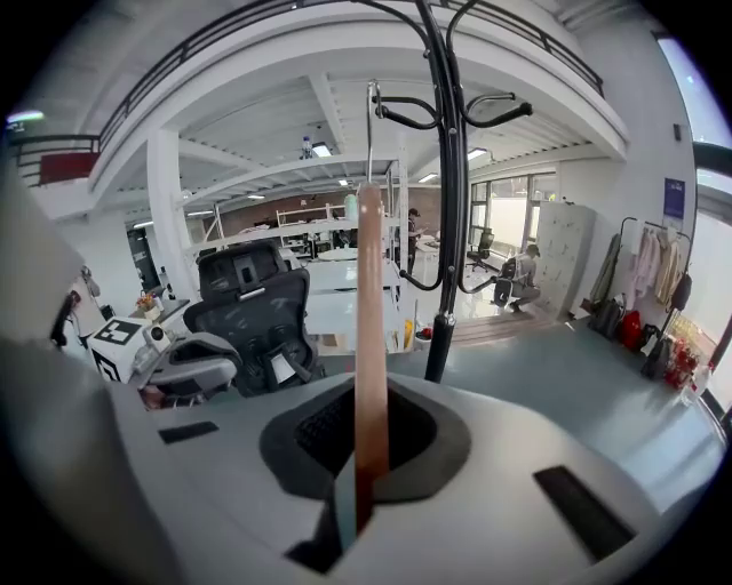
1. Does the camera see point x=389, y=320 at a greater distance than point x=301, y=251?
no
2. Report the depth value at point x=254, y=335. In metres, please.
Roughly 0.71 m.
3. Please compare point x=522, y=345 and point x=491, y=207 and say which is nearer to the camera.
Point x=522, y=345 sits closer.
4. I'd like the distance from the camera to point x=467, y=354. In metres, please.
Approximately 1.48 m.
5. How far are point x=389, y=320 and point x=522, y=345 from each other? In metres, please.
Roughly 1.52 m in a straight line.
